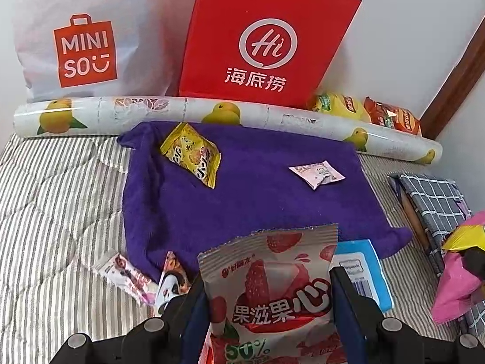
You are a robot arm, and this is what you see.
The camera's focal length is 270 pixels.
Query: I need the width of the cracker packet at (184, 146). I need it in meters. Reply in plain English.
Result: Just about 0.045 m.
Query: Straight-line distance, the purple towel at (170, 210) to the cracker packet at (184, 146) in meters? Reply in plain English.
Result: 0.080 m or so.
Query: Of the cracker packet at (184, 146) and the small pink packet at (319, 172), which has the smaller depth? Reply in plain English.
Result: That would be the cracker packet.
